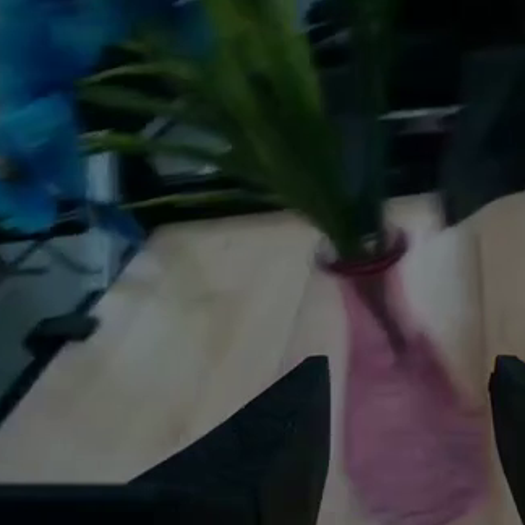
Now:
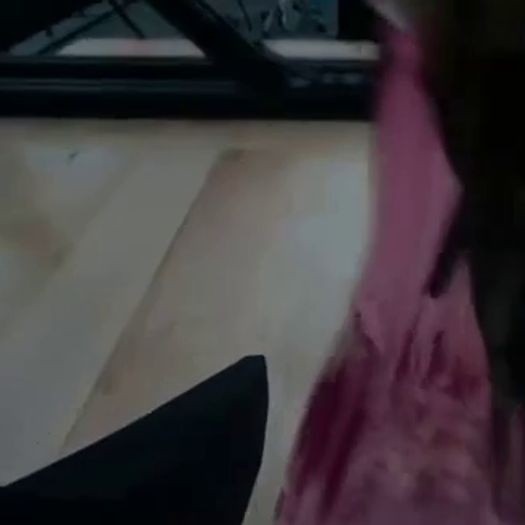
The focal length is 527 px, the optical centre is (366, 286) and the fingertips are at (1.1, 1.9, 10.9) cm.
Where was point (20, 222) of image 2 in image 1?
[206, 294]
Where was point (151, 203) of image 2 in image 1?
[281, 273]
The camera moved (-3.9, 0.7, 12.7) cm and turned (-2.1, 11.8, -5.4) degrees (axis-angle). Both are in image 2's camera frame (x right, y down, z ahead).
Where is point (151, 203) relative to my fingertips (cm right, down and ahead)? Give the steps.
Same point in image 1: (281, 273)
Lens distortion: small
Corrected for the turn = (281, 273) rotated by (2.1, -11.8, 5.4) degrees = (167, 239)
Shift in y = 239 - 203 = 36 px
Pixels from centre = 239 - 286 = -47 px
Depth = (focal length * move down - pixels from centre * move ahead) / shift = (527 * 0.7 - (-47) * 12.7) / 36 = (368.9 - (-596.9)) / 36 = 965.8 / 36 = 26.8 cm
Right of the camera = (x - centre x) * depth / focal length = (151 - 366) * 26.8 / 527 = -10.9 cm
Down from the camera = (y - centre y) * depth / focal length = (203 - 286) * 26.8 / 527 = -4.2 cm
Offset = (right, down, depth) - fingertips = (-10.9, -4.2, 26.8) - (1.1, 1.9, 10.9) = (-12.0, -6.1, 15.9) cm
Between the fingers? no
